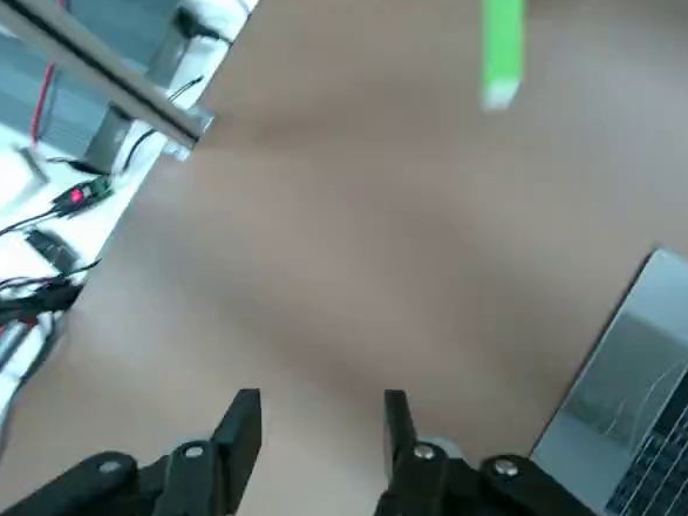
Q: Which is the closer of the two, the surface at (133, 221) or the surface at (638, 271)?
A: The surface at (638, 271)
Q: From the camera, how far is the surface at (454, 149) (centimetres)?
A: Approximately 57.1 cm
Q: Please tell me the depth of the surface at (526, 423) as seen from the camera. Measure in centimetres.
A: Approximately 52.4 cm
